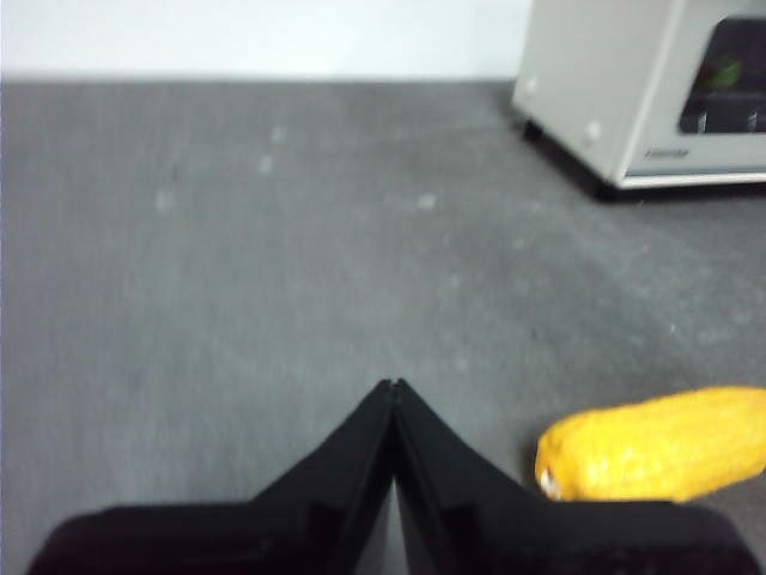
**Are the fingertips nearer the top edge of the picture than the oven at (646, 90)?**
No.

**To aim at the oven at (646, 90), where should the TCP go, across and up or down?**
Right by 0.186 metres, then up by 0.067 metres.

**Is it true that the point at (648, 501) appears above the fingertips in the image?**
No.

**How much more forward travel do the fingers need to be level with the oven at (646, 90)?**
0.321 metres.

